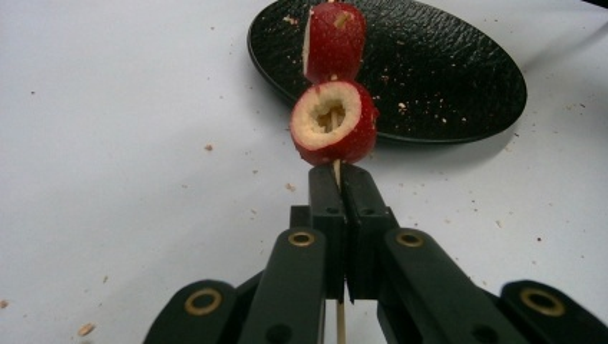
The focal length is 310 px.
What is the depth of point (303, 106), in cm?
10.2
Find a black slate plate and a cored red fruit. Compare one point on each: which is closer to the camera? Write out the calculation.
Black slate plate: pixel (442, 79), depth ≈ 24.1 cm
Cored red fruit: pixel (334, 37), depth ≈ 9.8 cm
Comparison: 9.8 < 24.1
Closer: cored red fruit
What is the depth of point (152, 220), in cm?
14.9
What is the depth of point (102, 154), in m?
0.171
